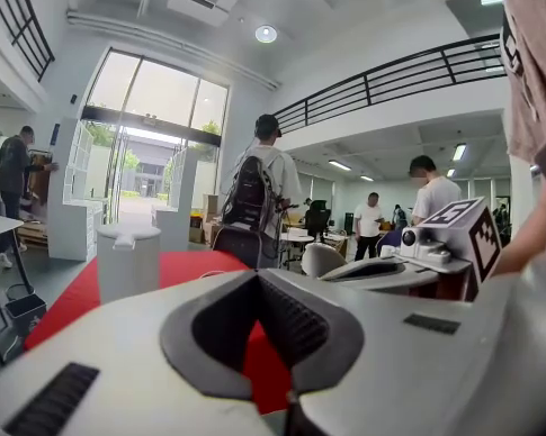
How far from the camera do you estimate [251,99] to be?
151.44 inches

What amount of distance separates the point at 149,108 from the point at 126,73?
1.028 m

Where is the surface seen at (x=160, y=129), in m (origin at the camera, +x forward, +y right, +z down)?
(2.743, -2.335, -1.804)

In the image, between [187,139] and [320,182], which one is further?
[320,182]

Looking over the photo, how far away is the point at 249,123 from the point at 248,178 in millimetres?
3630

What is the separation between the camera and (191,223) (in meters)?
3.258

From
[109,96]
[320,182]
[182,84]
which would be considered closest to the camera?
[109,96]

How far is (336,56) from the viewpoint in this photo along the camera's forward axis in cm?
257.8

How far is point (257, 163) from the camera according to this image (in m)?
1.050

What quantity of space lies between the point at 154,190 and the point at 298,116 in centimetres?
359.9

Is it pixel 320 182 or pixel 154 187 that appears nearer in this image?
pixel 154 187

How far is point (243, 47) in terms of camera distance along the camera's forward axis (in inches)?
119.86

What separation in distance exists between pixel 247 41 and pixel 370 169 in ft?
17.345

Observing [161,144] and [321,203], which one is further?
[161,144]

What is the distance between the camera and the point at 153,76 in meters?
2.365

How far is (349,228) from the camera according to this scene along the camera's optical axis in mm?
7356

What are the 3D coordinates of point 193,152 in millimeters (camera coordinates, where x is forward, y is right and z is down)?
(2323, -1243, -1016)

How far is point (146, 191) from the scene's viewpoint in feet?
9.655

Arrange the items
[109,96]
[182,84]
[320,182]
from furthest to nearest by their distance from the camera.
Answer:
1. [320,182]
2. [182,84]
3. [109,96]

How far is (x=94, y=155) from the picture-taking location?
1993 millimetres

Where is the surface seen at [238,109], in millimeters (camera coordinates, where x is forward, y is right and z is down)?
(3673, -830, -2744)

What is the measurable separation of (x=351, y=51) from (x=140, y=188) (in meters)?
5.255

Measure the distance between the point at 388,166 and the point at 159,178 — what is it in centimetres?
627.5
